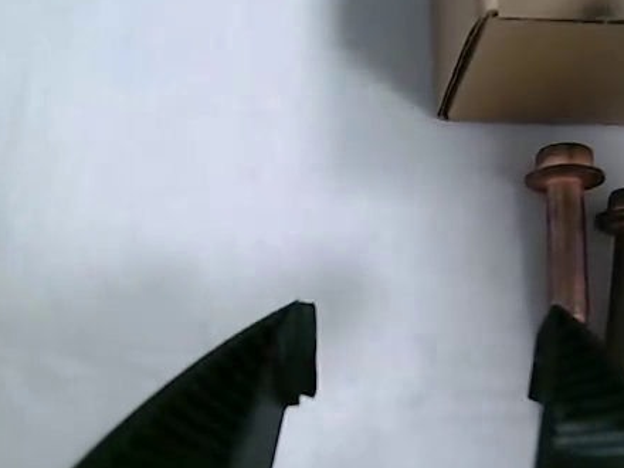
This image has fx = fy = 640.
In this image, the depth of the point at 467,318 is roughly 17.7 centimetres.
Of the point at 158,158 and the point at 124,440, nearest the camera position is the point at 124,440.
The distance between the lens and the point at 30,202 is 19.0 centimetres.
The estimated depth of the point at 91,10 from the camera is 21.1 centimetres.
